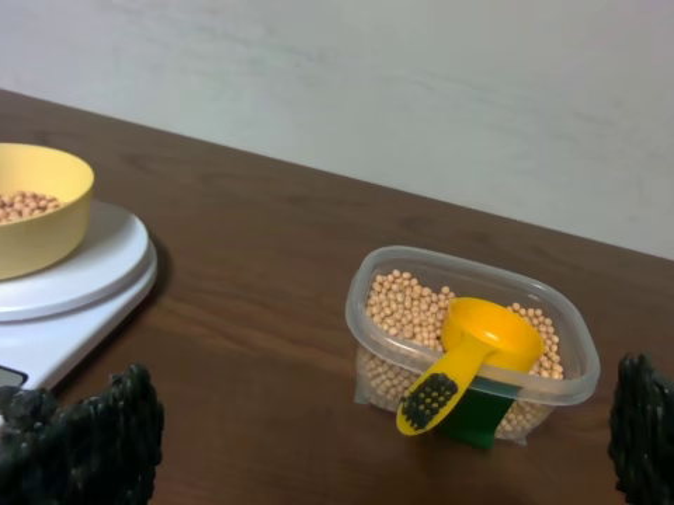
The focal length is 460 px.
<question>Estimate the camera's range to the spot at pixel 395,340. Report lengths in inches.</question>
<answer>9.9 in.</answer>
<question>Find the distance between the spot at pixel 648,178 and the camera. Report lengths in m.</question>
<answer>I'd estimate 0.559 m.</answer>
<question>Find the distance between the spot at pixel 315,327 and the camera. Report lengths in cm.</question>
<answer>Maybe 35.9 cm.</answer>
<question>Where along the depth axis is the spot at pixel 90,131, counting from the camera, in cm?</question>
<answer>I'd estimate 61.0 cm.</answer>
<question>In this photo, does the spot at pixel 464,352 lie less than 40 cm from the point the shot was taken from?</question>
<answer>yep</answer>
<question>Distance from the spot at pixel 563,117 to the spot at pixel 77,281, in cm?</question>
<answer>Straight line: 53.9 cm.</answer>
